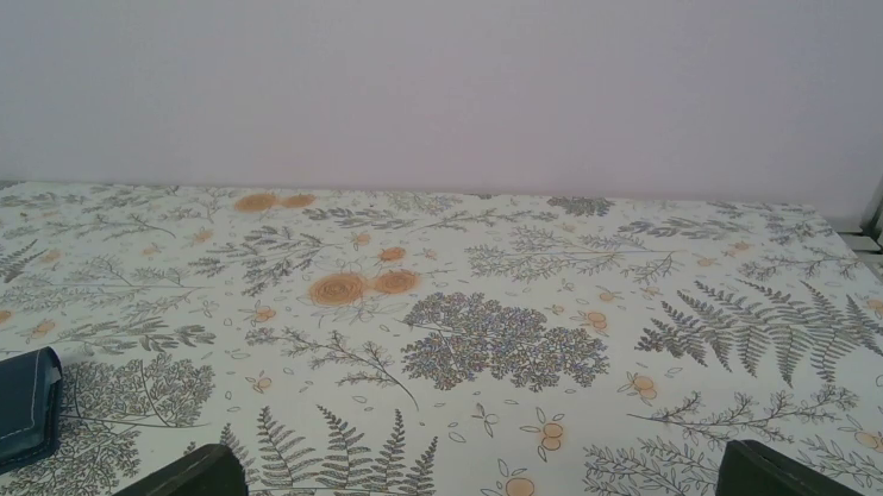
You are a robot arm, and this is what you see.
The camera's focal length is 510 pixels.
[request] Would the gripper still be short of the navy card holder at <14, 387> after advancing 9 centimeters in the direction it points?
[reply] Yes
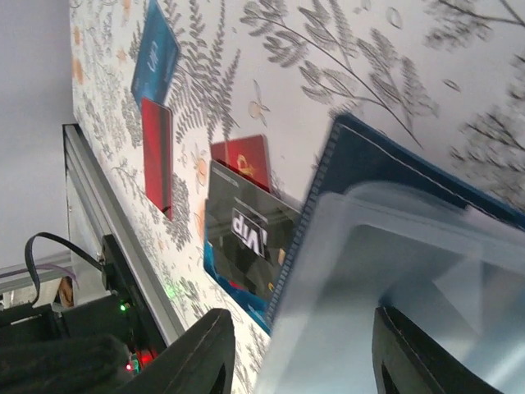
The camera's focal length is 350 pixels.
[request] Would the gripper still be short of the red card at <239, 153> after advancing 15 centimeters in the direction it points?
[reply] No
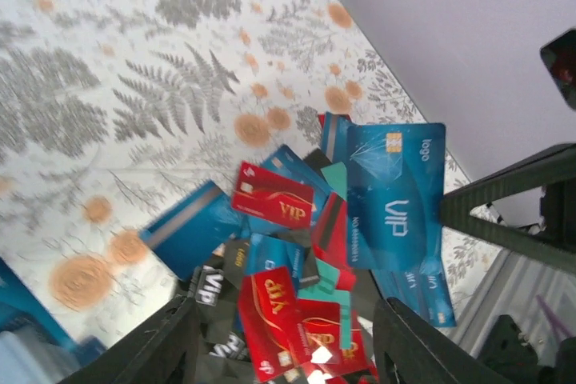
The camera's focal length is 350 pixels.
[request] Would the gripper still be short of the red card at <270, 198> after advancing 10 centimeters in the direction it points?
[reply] Yes
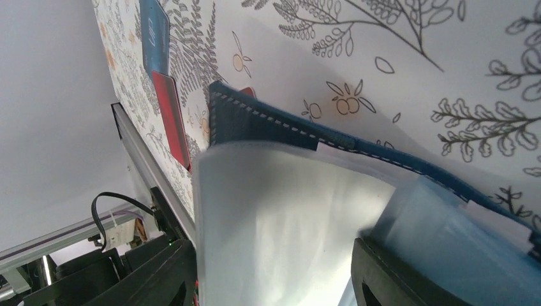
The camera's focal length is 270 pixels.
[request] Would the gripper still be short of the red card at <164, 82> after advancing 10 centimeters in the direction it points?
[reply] Yes
